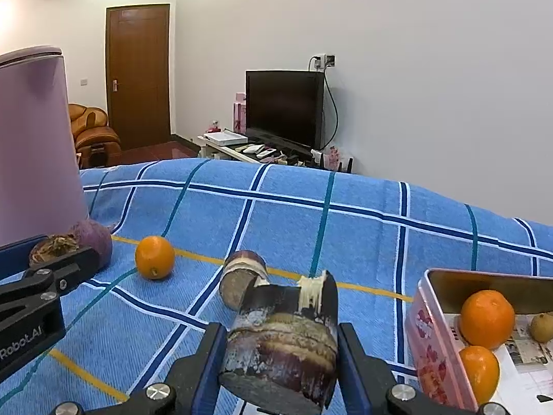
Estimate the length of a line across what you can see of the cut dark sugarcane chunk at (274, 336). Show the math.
Actual size ≈ 3.5 cm
Edges: (232, 328), (337, 349)
Size in the image = √((337 - 232)² + (349 - 328)²) = 107 px
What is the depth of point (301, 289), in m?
0.106
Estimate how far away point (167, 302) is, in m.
0.240
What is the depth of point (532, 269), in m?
0.245
